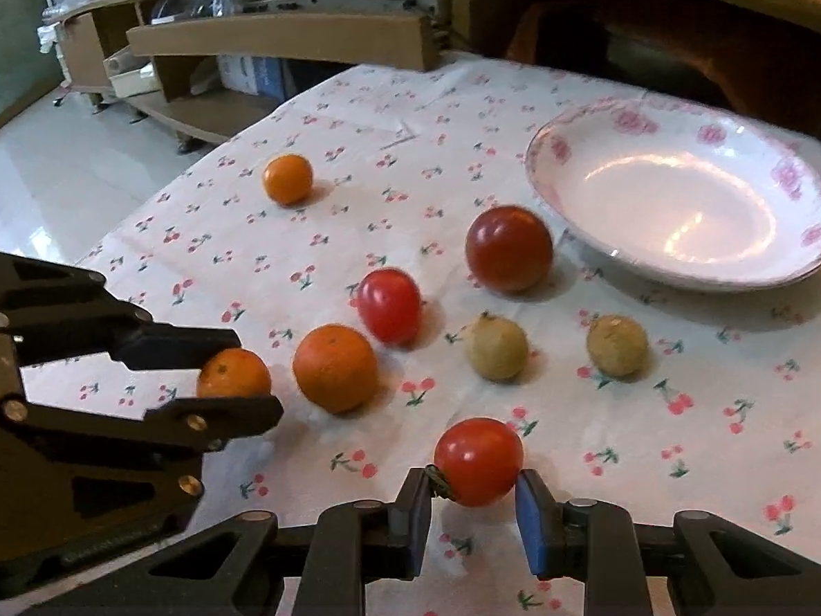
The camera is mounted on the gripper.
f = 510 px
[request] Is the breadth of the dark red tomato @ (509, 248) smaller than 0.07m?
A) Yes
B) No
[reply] A
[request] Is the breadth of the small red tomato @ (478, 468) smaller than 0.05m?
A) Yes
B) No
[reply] A
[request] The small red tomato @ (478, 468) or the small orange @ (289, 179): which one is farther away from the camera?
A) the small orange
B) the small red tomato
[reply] A
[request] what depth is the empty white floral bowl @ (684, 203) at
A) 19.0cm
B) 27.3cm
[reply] B
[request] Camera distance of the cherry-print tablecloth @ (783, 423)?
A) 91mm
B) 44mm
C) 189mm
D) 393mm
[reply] C
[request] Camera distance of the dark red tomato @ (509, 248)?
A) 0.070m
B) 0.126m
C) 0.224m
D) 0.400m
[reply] C
